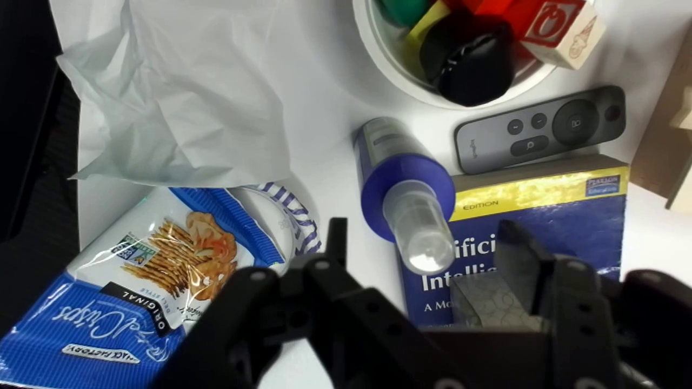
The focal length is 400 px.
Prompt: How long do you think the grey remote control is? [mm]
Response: 140

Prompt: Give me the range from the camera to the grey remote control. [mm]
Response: 326

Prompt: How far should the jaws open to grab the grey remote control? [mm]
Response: 45

